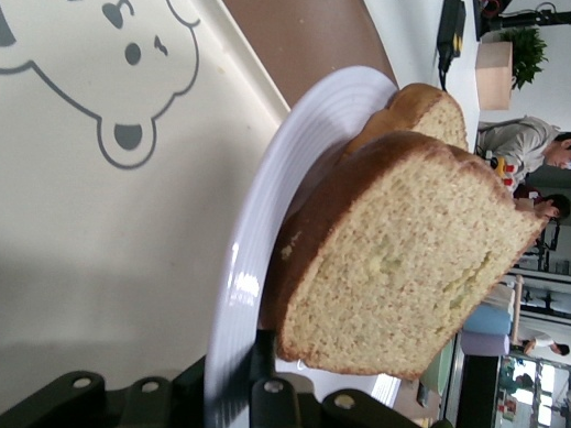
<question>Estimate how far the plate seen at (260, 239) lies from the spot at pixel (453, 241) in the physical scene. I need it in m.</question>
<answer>Around 0.082 m.</answer>
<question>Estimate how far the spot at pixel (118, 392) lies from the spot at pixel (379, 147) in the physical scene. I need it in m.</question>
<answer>Around 0.112 m.</answer>
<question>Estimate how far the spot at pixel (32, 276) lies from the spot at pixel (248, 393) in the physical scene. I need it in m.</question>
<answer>Around 0.103 m.</answer>
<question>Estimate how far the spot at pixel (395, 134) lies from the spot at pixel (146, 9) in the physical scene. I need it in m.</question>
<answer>Around 0.140 m.</answer>
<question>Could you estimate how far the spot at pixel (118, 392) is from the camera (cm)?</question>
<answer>Looks like 11.3 cm.</answer>
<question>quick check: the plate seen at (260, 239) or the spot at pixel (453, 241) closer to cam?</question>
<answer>The plate seen at (260, 239) is in front.</answer>
